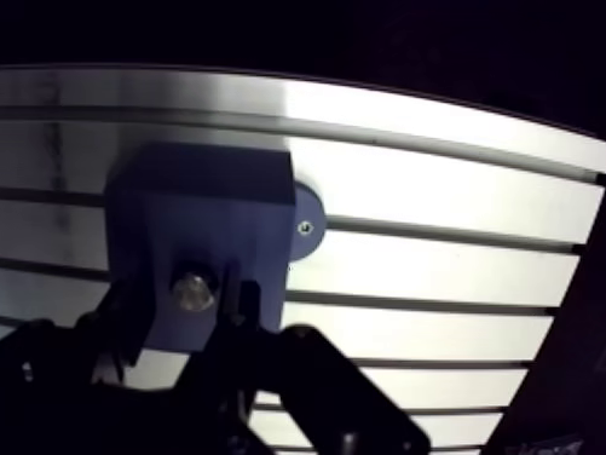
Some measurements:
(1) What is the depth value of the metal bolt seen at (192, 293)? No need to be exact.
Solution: Around 18 centimetres
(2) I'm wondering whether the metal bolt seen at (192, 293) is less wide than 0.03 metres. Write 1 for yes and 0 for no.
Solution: 1
